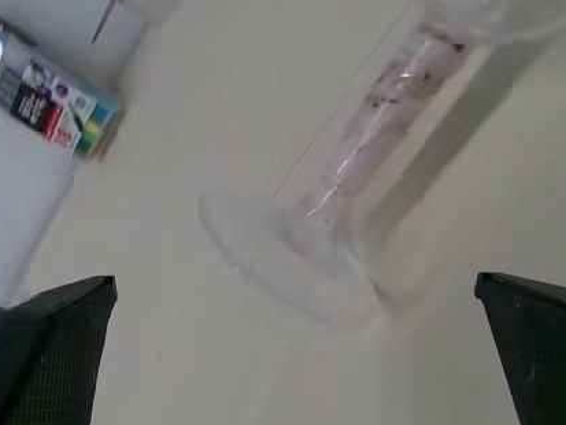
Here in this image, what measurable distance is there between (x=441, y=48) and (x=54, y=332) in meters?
0.149

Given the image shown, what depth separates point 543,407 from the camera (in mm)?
84

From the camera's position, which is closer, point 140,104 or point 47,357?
point 47,357

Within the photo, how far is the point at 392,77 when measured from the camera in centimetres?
18.7

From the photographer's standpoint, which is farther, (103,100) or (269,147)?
(103,100)

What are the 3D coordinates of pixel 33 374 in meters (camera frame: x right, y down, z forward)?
(-0.030, 0.020, 0.062)

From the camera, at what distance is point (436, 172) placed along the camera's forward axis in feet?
0.587

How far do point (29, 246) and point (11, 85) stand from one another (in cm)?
23.3

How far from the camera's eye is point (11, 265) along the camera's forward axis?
0.685 metres

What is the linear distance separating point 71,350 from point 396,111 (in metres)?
0.140

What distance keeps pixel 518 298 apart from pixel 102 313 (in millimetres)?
72

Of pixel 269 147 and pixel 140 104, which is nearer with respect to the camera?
pixel 269 147

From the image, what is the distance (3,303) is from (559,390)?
0.760 meters

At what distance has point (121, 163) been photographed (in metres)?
0.542

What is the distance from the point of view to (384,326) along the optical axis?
6.75 inches

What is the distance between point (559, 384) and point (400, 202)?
0.365ft

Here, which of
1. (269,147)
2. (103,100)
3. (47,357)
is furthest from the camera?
(103,100)

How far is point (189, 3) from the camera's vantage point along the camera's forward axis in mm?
543

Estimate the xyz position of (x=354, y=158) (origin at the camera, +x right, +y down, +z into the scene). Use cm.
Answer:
(2.5, -1.9, 19.3)

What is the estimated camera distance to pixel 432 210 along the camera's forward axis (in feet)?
0.574

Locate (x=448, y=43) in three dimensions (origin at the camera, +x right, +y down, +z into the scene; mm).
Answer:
(51, -53, 175)

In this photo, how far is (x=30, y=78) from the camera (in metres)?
0.532

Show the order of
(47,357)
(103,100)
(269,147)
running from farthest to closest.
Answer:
(103,100) → (269,147) → (47,357)
